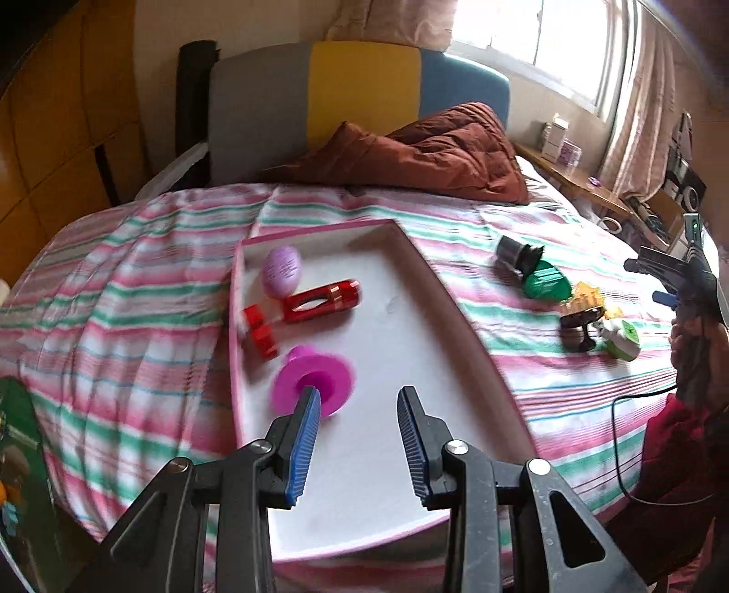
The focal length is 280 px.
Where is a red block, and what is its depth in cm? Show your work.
Pixel: (260, 330)
Endpoints: (246, 308), (274, 358)
Span in pixels = sqrt((274 - 246)^2 + (358 - 308)^2) = 57 px
Real span: about 4.5 cm
Distance from the camera = focal length * real span / span in pixels = 280 * 4.5 / 57 = 22.1 cm
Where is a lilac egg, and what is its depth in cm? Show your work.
Pixel: (281, 272)
Endpoints: (261, 272), (301, 272)
Span in pixels = 301 - 261 = 40 px
Real span: about 3.7 cm
Distance from the camera = focal length * real span / span in pixels = 280 * 3.7 / 40 = 25.9 cm
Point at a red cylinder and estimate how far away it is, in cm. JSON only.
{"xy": [321, 295], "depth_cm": 23.5}
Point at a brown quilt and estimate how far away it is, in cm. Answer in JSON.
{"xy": [410, 158], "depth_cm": 39.3}
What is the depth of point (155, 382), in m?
0.20
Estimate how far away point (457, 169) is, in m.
0.41
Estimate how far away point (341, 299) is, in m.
0.24
